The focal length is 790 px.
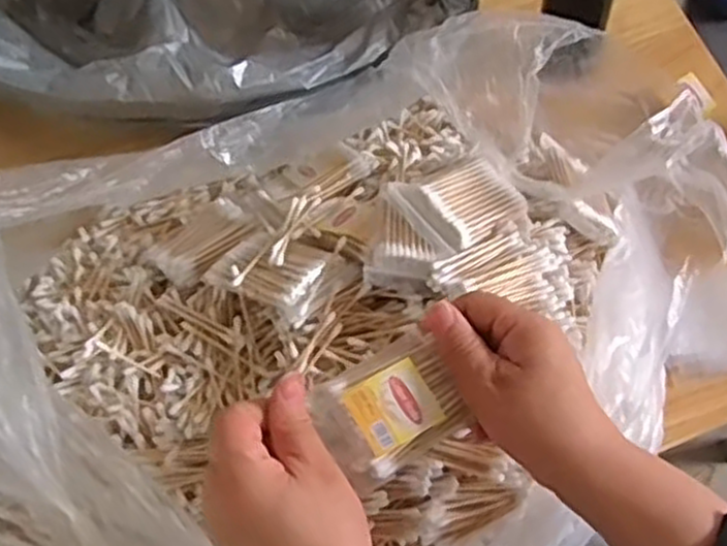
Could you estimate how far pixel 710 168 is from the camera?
0.494 metres

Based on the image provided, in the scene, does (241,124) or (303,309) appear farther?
(241,124)

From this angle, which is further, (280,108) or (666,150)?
(280,108)

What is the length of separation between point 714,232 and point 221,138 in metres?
0.337

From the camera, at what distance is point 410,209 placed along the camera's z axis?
529mm

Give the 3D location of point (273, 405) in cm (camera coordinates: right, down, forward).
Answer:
(-4.4, 6.7, 40.1)

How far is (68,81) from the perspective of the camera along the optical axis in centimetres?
69.5

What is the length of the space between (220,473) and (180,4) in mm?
514

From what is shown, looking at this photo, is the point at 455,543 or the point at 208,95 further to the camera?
the point at 208,95

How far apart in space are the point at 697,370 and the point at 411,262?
0.285 m

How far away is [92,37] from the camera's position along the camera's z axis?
2.556ft

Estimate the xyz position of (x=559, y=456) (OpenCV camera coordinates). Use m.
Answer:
(0.100, 0.094, 0.385)

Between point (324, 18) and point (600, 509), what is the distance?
55.0 centimetres

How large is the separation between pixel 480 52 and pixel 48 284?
14.60 inches

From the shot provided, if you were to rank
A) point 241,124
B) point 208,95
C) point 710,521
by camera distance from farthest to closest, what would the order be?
point 208,95, point 241,124, point 710,521

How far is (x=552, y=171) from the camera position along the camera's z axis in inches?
23.86

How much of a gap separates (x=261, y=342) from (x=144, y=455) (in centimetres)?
10.5

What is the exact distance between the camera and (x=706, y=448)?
1087 mm

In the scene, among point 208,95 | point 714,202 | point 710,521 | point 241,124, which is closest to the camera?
point 710,521

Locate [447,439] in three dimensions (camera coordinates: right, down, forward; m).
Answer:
(0.054, 0.107, 0.491)

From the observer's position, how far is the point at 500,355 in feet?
1.345

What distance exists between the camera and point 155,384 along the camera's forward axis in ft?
1.824

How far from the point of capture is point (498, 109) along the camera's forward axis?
1.836 feet
